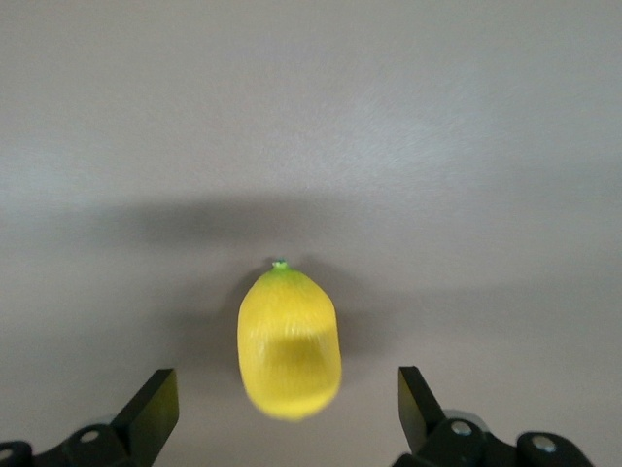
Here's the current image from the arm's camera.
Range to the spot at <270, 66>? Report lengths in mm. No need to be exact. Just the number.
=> 232
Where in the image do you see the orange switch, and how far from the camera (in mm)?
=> Not visible
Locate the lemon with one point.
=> <289, 341>
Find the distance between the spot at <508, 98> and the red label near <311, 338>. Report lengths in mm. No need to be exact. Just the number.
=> Not in frame
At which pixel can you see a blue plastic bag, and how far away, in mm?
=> No blue plastic bag in view
